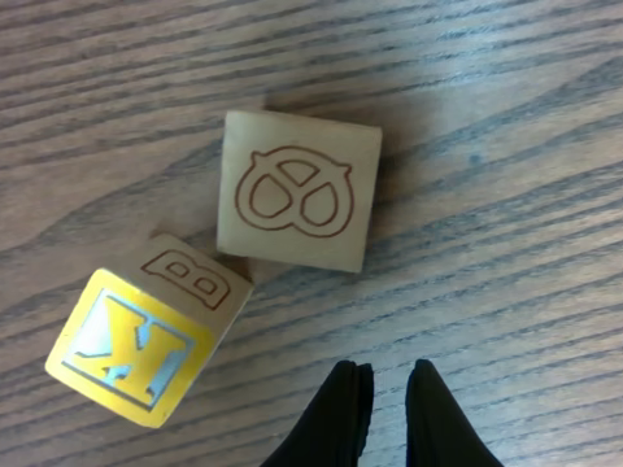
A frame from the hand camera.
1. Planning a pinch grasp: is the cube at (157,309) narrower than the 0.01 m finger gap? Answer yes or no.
No
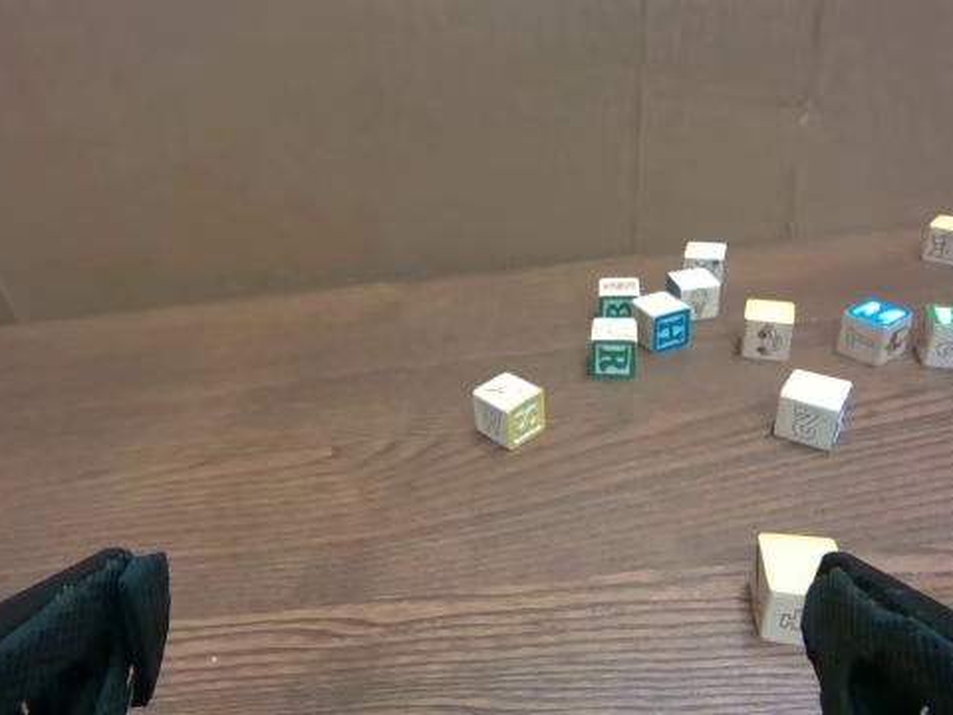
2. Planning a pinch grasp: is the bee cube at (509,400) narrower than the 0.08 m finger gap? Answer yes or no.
Yes
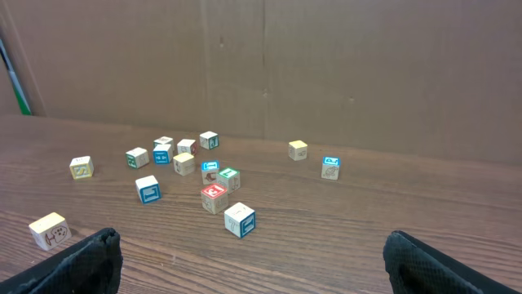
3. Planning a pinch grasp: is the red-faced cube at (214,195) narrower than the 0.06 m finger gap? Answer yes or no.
Yes
